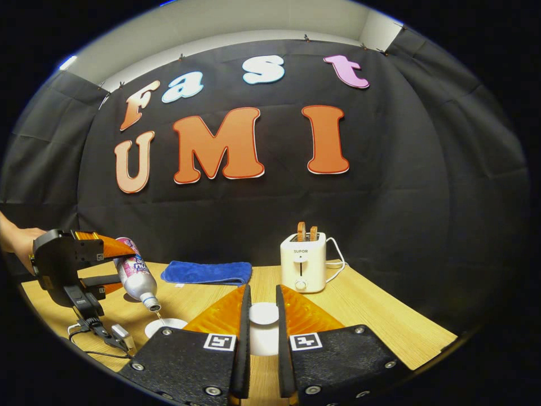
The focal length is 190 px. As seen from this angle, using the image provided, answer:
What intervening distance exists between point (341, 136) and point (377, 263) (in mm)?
568

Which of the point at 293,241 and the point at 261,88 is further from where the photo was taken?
the point at 261,88

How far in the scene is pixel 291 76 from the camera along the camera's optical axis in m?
0.57

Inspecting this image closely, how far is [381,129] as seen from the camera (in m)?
0.55

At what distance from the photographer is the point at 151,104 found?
0.63m

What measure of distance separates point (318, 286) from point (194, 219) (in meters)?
0.51

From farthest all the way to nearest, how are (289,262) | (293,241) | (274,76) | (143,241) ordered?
(143,241)
(274,76)
(293,241)
(289,262)

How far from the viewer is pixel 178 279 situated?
1.704ft

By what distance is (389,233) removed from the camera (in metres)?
0.58

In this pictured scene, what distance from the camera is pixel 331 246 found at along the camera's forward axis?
2.102ft

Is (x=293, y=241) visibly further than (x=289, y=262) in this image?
Yes

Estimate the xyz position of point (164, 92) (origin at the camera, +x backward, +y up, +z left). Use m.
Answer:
(-0.621, 0.639, 0.518)

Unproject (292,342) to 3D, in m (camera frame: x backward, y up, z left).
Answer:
(-0.060, -0.075, -0.012)

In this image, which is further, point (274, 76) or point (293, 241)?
point (274, 76)

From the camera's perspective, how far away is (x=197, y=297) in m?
0.43

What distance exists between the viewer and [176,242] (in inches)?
25.93

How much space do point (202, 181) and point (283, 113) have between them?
0.42 meters

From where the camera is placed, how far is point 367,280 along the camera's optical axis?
1.425 feet

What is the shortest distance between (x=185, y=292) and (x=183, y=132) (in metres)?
0.67

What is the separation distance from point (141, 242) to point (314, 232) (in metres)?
0.75

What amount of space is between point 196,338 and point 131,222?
2.807ft

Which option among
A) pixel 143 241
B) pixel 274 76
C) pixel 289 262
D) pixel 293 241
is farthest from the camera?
pixel 143 241

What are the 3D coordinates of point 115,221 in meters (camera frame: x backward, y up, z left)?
(-0.655, -0.103, 0.786)
